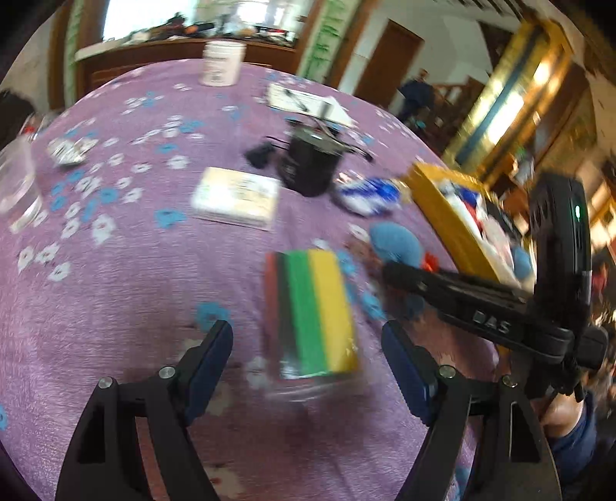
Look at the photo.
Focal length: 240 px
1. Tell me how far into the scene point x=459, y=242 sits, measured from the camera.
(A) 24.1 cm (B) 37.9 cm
(A)
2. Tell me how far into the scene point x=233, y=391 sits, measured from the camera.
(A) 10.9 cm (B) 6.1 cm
(A)
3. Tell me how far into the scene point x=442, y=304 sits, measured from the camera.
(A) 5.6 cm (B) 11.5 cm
(B)
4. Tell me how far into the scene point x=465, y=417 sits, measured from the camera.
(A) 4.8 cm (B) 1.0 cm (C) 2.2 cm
(A)
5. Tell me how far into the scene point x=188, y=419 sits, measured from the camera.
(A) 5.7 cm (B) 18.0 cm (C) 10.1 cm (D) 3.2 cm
(A)
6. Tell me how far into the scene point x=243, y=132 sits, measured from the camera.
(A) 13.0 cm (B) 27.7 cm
(B)
